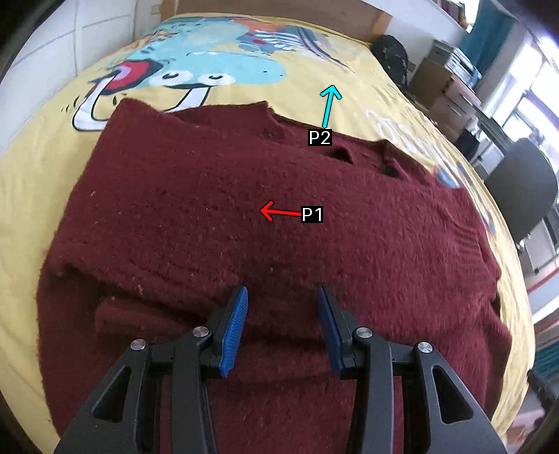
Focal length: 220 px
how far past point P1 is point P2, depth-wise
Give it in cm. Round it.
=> 26 cm
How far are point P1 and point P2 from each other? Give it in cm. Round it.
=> 44 cm
